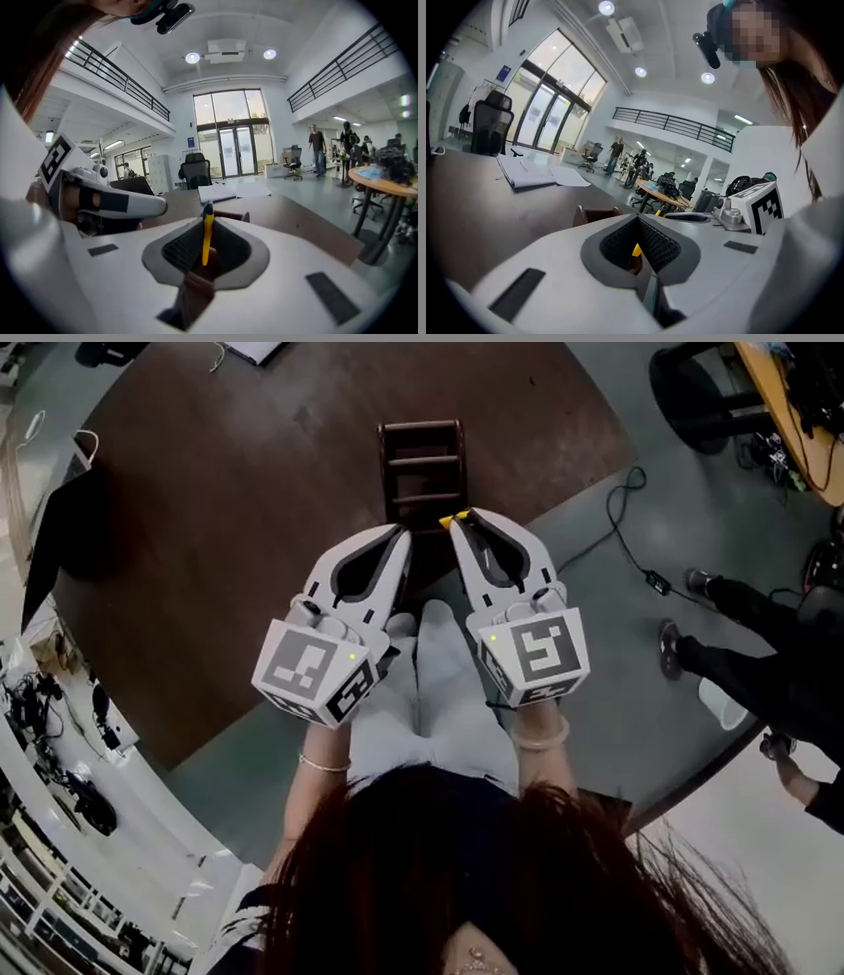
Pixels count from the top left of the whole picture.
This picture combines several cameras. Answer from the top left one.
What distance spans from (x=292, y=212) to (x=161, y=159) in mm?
4046

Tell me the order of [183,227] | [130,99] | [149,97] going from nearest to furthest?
1. [183,227]
2. [130,99]
3. [149,97]

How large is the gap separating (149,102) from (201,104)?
2.098 m

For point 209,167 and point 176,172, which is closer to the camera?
point 209,167

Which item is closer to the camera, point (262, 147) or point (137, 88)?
point (137, 88)

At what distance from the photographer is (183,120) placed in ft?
12.449

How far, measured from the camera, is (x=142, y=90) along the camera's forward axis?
6.968 ft

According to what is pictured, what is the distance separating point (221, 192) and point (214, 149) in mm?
3476

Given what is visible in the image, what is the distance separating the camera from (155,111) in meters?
2.919

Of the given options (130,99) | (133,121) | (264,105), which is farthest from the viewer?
(264,105)

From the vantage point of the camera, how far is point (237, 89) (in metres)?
3.723

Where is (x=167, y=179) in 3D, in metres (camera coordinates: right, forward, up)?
(-1.683, 3.786, -0.519)

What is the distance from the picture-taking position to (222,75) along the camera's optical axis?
313.3 centimetres

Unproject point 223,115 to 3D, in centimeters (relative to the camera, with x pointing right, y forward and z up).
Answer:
(58.2, 386.4, 216.1)

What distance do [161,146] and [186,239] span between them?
4.478 meters

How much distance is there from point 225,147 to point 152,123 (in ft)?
9.139

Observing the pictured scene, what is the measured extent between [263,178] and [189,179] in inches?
118.54

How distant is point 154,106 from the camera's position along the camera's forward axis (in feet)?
9.408

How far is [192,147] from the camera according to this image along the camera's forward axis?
387.6 cm

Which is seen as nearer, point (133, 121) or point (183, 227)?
point (183, 227)

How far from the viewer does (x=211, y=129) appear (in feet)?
12.866

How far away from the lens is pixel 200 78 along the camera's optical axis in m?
3.181

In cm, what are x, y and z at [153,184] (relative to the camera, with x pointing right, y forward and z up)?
(-236.2, 374.6, -72.6)
